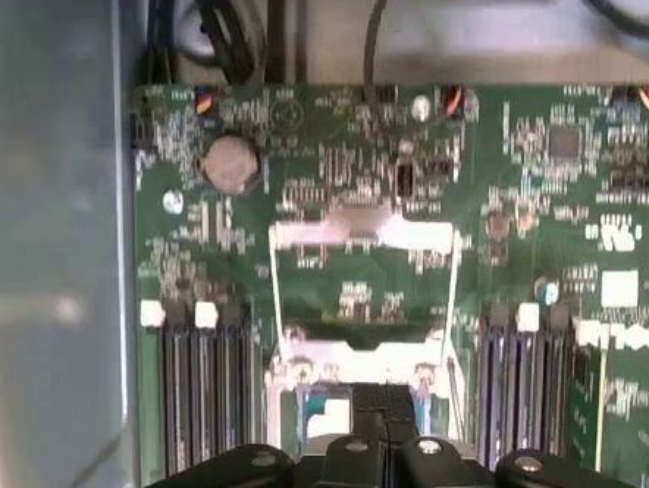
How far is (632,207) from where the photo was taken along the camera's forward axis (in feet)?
0.685

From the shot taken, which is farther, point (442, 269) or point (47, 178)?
point (442, 269)

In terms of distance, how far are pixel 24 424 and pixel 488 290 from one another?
15.8cm

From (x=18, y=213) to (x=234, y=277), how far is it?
8.6 cm

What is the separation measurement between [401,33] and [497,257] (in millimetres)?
94

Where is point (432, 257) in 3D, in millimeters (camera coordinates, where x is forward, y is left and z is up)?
(217, -41, -5)

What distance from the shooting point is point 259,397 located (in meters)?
0.228

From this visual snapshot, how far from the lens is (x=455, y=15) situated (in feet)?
0.725

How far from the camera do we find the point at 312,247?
0.730 ft

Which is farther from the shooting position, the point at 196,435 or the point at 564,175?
the point at 196,435

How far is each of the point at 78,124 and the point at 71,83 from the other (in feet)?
0.044

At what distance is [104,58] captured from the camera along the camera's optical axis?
0.671 ft

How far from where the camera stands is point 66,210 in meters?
0.183

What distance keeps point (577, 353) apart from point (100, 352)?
0.169 meters

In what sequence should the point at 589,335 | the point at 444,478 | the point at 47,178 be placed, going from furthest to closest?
the point at 589,335 > the point at 47,178 > the point at 444,478

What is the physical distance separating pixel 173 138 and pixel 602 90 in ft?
0.522

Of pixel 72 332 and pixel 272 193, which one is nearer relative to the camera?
pixel 72 332

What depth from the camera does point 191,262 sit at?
22.6 centimetres

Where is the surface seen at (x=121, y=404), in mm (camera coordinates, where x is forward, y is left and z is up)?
(225, 78, -62)

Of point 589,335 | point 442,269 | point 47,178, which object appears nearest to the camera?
point 47,178

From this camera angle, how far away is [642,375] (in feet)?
0.708

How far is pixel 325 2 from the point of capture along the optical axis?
0.737 feet

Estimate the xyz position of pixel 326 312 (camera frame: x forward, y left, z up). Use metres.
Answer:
(0.223, -0.001, -0.026)
